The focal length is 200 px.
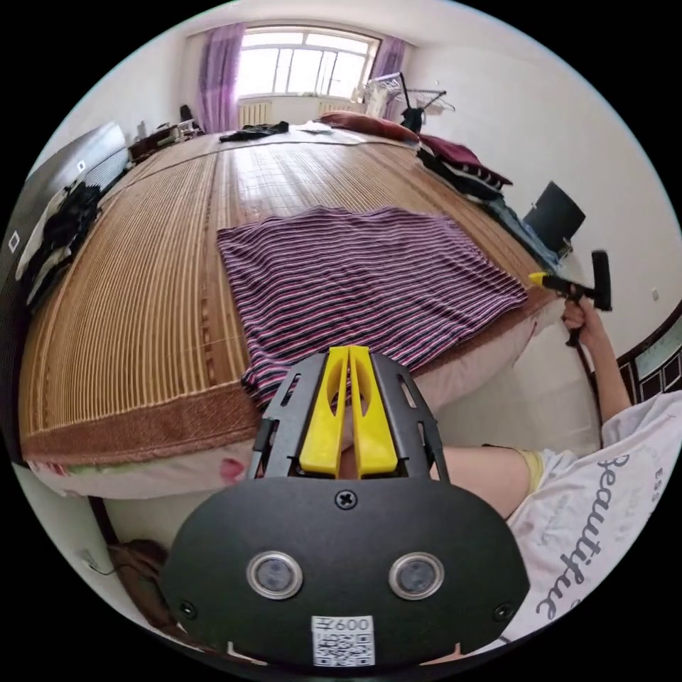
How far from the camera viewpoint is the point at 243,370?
0.254 metres

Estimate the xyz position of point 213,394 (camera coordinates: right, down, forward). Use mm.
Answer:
(-178, 63, 232)

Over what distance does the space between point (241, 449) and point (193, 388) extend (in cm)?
10.7

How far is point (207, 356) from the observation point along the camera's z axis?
0.252m

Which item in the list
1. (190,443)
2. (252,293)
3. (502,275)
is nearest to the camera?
(190,443)

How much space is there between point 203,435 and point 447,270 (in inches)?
21.45

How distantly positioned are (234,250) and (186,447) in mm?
352

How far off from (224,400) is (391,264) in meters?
0.373

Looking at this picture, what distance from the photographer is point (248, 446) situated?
0.736 feet

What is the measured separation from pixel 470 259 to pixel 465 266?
50mm

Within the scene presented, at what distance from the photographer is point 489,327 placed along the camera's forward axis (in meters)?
0.383

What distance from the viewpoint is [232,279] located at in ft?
1.007

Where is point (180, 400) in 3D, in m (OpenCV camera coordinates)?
(-0.230, 0.073, 0.217)

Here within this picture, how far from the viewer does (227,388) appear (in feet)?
0.784

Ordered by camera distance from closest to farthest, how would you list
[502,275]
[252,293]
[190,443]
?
[190,443] < [252,293] < [502,275]

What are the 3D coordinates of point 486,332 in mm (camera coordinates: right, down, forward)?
(316, -35, 379)

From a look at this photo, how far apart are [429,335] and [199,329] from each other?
37.4 cm

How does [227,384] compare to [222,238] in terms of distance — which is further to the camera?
[222,238]

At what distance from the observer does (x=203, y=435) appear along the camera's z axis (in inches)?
8.24

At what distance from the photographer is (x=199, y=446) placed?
204 millimetres

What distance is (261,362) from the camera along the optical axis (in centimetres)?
23.2

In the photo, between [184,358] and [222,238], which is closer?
[184,358]

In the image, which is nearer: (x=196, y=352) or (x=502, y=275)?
(x=196, y=352)
